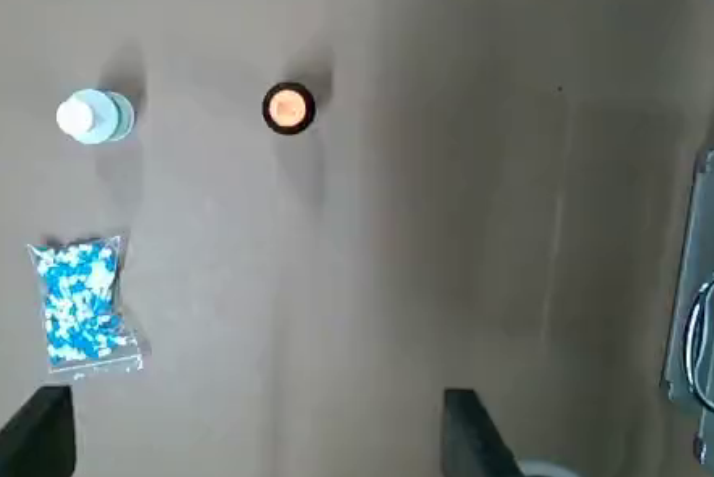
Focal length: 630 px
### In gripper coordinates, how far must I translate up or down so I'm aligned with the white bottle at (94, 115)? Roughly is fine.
7 centimetres up

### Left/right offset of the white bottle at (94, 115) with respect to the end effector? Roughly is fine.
16 centimetres left

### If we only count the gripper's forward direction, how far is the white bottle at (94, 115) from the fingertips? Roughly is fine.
36 centimetres

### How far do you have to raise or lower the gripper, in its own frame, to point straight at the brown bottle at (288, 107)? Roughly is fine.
8 centimetres up

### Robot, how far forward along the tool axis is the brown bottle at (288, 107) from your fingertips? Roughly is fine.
35 centimetres

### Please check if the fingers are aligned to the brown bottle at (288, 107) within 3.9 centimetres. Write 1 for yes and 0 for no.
0

